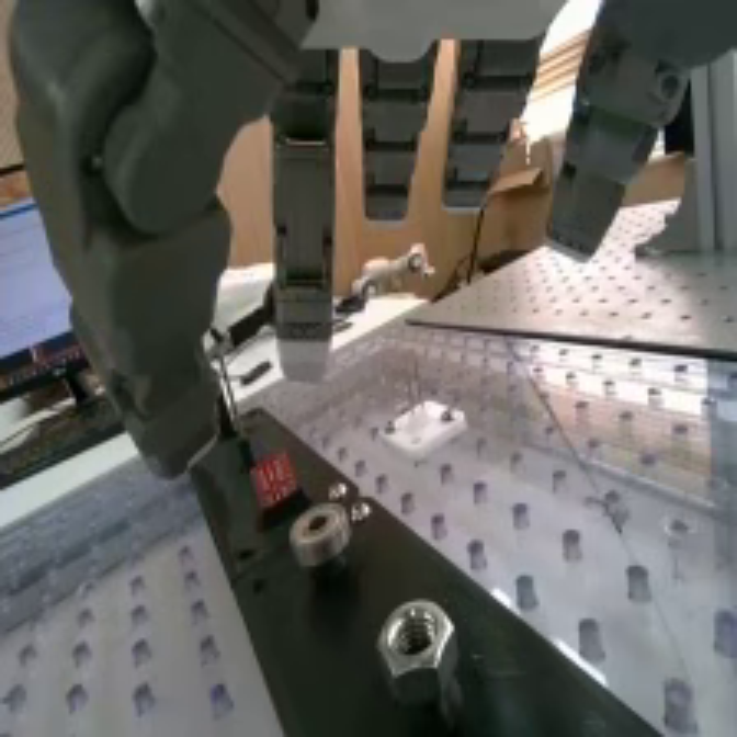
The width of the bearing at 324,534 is 2 centimetres.
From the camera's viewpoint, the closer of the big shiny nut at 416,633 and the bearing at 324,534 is the big shiny nut.
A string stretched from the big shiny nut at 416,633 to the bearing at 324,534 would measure 6 centimetres.
